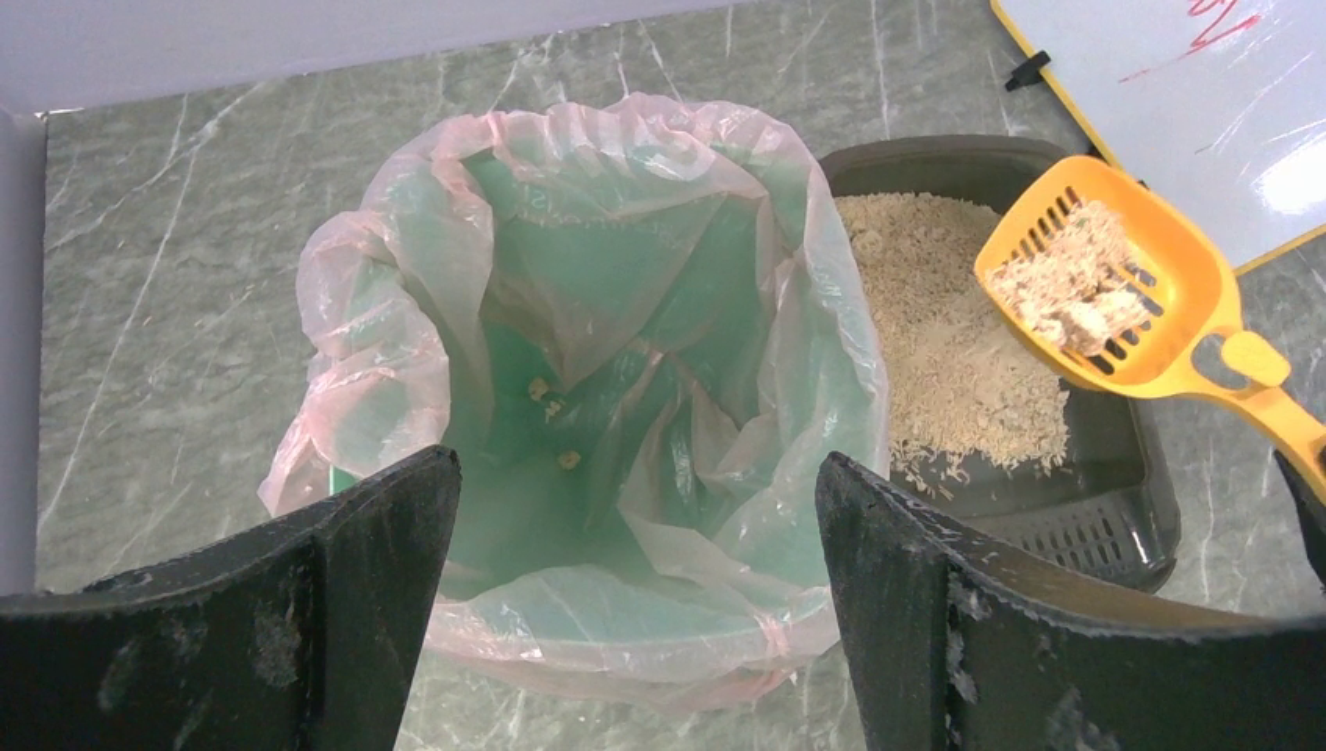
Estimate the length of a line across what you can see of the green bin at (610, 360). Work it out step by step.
Real span ~ 24.6 cm
Edge pixels: (536, 689), (641, 94)
Span in pixels = sqrt((641 - 536)**2 + (689 - 94)**2) = 604 px
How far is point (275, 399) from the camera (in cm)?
51.8
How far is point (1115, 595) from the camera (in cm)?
7.4
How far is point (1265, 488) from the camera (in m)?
0.534
